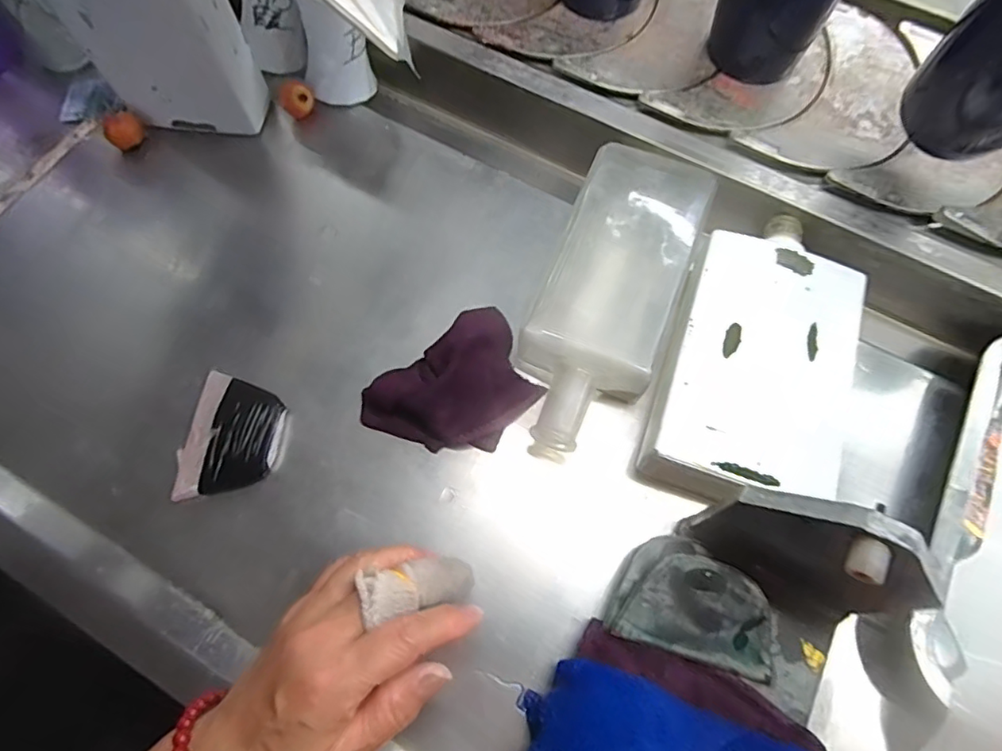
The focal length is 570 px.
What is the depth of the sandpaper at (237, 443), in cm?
37.6
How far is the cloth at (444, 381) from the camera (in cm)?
37.0
